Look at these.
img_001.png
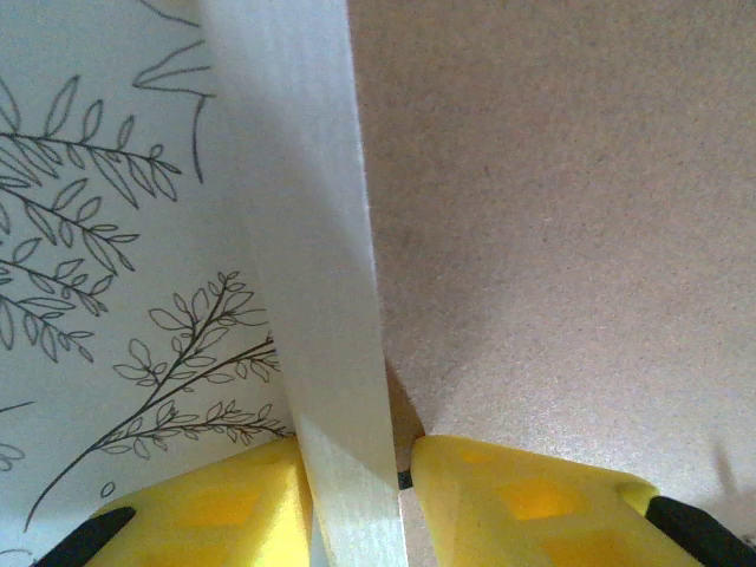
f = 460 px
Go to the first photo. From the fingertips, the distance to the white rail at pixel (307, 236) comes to 50 mm.
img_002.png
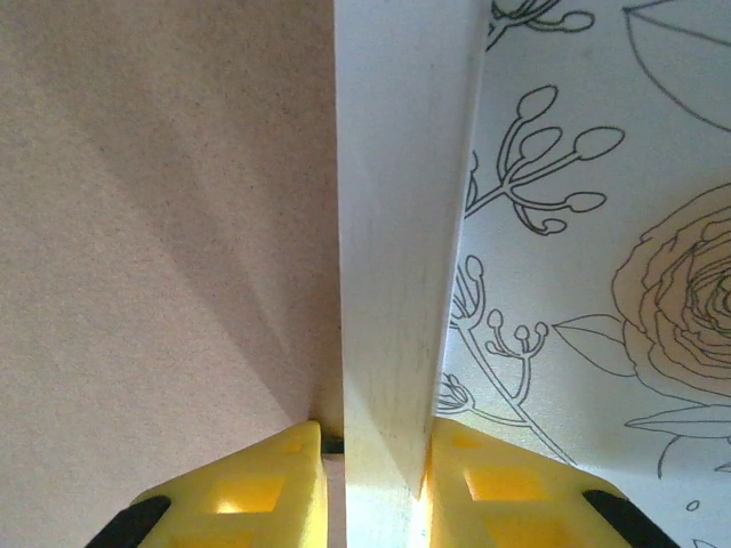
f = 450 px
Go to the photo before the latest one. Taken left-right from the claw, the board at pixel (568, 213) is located 32 mm right.
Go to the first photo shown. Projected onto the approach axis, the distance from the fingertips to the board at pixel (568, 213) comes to 12 mm.
